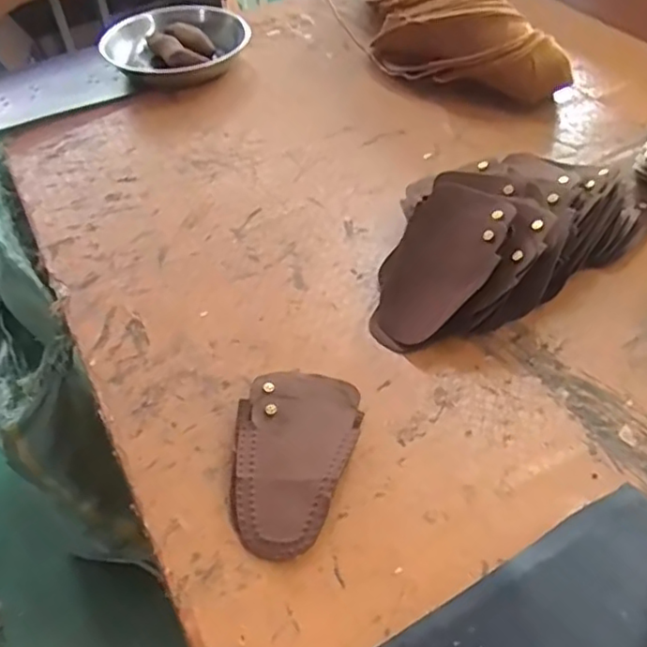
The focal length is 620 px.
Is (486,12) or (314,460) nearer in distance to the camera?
(314,460)

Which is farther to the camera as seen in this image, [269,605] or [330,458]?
[330,458]

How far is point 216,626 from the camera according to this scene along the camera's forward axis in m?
0.388

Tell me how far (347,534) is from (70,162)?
0.561 m

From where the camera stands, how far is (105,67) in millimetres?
861

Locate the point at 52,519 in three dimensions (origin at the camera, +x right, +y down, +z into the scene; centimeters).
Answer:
(-48.9, 35.3, 110.4)

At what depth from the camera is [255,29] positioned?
93.8 centimetres

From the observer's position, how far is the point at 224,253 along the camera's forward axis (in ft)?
2.041

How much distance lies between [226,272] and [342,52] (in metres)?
0.462

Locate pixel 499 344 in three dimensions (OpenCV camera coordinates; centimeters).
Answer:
(15.1, 1.8, 53.4)

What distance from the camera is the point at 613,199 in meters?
0.574

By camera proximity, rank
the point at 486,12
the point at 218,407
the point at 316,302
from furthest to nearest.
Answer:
the point at 486,12
the point at 316,302
the point at 218,407

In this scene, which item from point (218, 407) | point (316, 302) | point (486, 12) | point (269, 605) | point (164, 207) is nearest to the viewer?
point (269, 605)

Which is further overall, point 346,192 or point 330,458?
point 346,192

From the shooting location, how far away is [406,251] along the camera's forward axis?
0.566 metres

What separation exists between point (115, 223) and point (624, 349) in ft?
1.682

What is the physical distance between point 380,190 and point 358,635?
1.495 ft

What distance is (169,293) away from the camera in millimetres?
588

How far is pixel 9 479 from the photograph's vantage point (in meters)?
1.160

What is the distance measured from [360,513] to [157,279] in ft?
1.009

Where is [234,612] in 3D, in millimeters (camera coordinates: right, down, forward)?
(-57, 185, 393)

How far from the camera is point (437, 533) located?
427mm

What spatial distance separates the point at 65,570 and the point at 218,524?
0.829m
